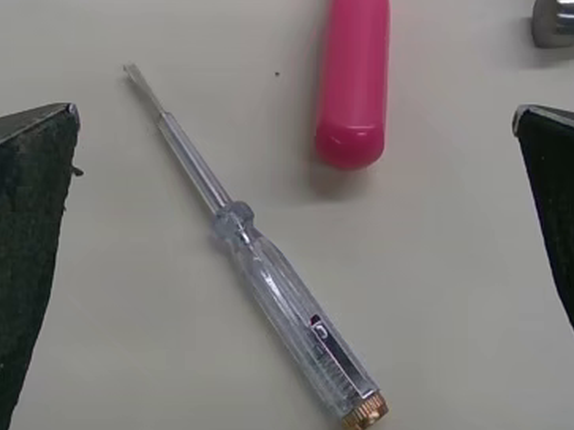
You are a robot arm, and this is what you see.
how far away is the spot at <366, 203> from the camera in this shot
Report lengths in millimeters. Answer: 189 millimeters
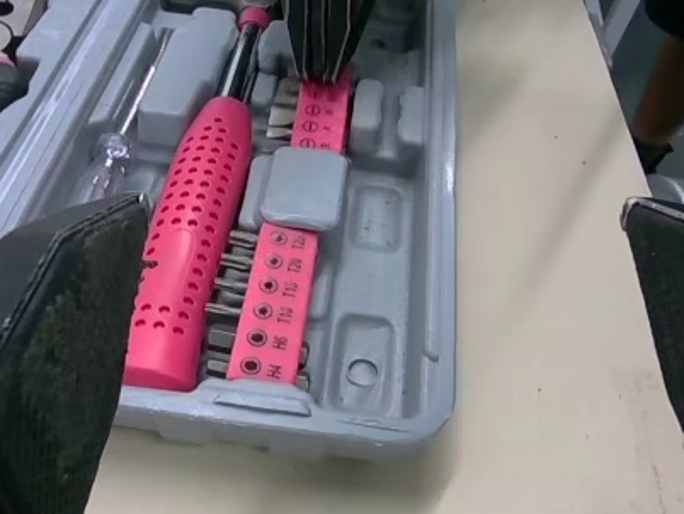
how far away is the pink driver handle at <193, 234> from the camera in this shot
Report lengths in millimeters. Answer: 177 millimeters
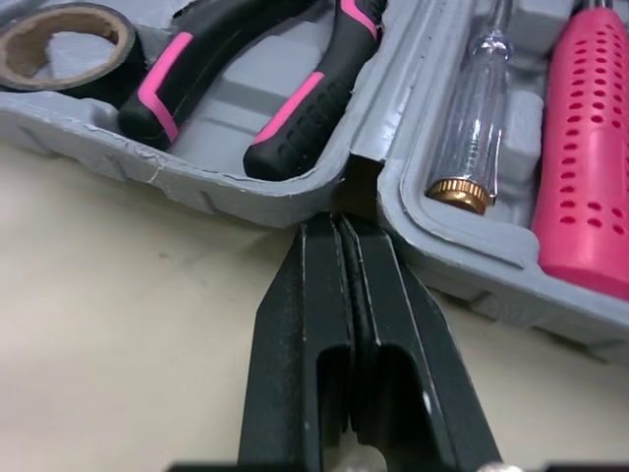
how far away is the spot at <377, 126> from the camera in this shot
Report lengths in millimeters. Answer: 85 millimeters
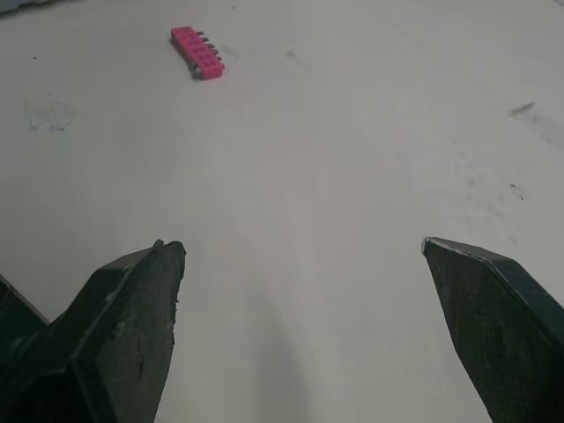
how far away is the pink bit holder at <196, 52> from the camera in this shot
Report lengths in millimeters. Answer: 234 millimeters
